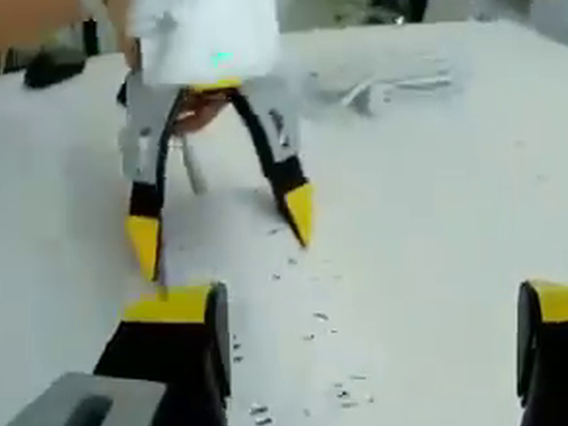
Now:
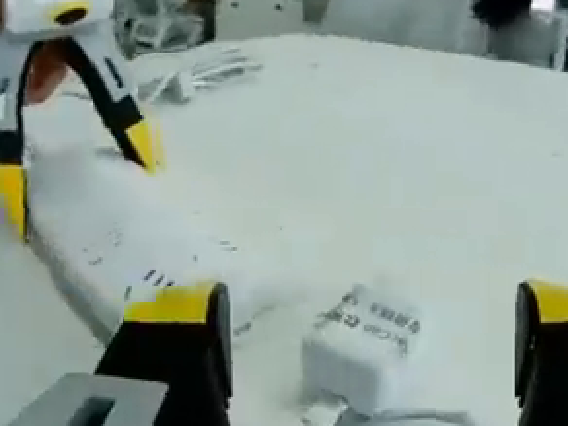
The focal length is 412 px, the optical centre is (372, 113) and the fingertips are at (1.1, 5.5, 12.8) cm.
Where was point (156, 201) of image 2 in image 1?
[292, 305]
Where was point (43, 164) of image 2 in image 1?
[189, 204]
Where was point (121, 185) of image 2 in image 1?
[261, 272]
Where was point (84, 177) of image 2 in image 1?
[226, 245]
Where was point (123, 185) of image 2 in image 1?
[263, 272]
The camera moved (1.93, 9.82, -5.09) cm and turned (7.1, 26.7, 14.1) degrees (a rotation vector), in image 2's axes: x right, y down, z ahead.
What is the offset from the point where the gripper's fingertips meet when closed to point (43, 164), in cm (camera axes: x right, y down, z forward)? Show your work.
Same point in image 1: (189, 204)
Lens distortion: large, but it has little effect on this depth
With the camera's turn undone = (189, 204) rotated by (-7.1, -26.7, -14.1) degrees = (-93, 407)
Parallax in y = 407 - 164 = 243 px
Pixels from centre = 407 - 113 = 294 px
Depth = (focal length · move down - pixels from centre · move ahead) / parallax = (412 · 9.82 - 294 · (-5.09)) / 243 = (4045.84 - (-1496.46)) / 243 = 5542.3 / 243 = 22.8 cm
Right of the camera ≈ -24.0 cm
Down from the camera ≈ 3.7 cm
Offset = (right, down, depth) - fingertips = (-24.0, 3.7, 22.8) - (1.1, 5.5, 12.8) = (-25.1, -1.8, 10.0) cm
Between the fingers? no
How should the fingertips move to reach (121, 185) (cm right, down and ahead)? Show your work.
Same point in image 1: (261, 272)
Lens distortion: large, but it has little effect on this depth
With the camera's turn undone = (261, 272) rotated by (-7.1, -26.7, -14.1) degrees = (60, 448)
Parallax in y = 448 - 185 = 263 px
Pixels from centre = 448 - 113 = 335 px
Depth = (focal length · move down - pixels from centre · move ahead) / parallax = (412 · 9.82 - 335 · (-5.09)) / 263 = (4045.84 - (-1705.15)) / 263 = 5750.99 / 263 = 21.9 cm
Right of the camera ≈ -15.6 cm
Down from the camera ≈ 4.5 cm
Offset = (right, down, depth) - fingertips = (-15.6, 4.5, 21.9) - (1.1, 5.5, 12.8) = (-16.7, -1.0, 9.1) cm
Between the fingers? no
